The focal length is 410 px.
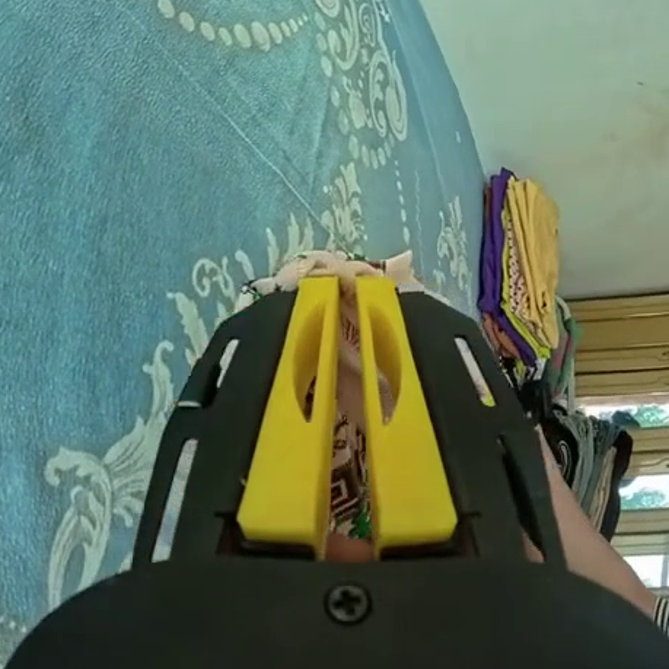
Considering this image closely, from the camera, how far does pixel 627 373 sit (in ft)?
5.274

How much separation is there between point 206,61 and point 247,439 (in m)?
0.196

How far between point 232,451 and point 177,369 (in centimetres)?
10.7

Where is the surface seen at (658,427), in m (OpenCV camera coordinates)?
(1.476, 0.467, 1.504)

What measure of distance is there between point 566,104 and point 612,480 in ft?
3.449

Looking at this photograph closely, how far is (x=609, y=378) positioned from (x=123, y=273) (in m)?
2.050

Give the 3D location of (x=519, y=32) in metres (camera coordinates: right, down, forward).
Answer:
(0.353, -0.566, 0.591)

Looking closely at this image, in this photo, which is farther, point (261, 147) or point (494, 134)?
point (494, 134)

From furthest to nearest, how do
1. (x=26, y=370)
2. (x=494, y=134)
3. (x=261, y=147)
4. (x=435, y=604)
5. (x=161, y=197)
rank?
(x=494, y=134)
(x=261, y=147)
(x=161, y=197)
(x=26, y=370)
(x=435, y=604)

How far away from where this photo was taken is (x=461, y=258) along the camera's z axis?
2.279 feet

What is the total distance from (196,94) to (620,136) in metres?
1.066

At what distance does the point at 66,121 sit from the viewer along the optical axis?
0.118 meters

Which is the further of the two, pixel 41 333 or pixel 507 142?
pixel 507 142

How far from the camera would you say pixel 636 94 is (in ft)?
2.148

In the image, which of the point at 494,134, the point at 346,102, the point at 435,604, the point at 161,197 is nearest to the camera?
the point at 435,604

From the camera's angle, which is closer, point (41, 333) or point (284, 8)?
point (41, 333)

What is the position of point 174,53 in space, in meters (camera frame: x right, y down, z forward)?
(-0.079, -0.133, 0.158)

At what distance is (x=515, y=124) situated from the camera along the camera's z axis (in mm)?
837

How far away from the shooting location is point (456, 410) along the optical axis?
8.2 centimetres

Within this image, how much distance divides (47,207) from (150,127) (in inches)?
2.46

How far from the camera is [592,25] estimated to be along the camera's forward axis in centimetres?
53.0

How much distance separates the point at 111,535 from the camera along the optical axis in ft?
0.440

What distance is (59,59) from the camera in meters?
0.110
